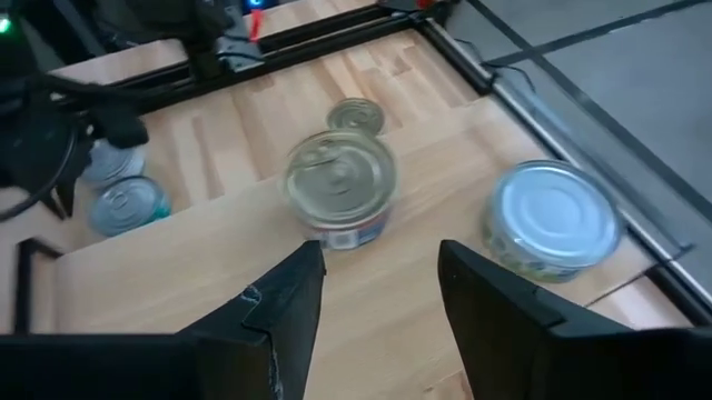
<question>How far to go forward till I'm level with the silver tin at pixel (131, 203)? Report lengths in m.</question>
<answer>0.317</answer>
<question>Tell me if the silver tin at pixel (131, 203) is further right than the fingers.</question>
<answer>No</answer>
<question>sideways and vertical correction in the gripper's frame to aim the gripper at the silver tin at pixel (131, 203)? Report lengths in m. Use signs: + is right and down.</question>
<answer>[-0.284, 0.107]</answer>
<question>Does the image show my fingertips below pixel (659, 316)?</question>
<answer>No</answer>
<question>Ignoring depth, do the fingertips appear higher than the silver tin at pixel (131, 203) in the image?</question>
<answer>No</answer>
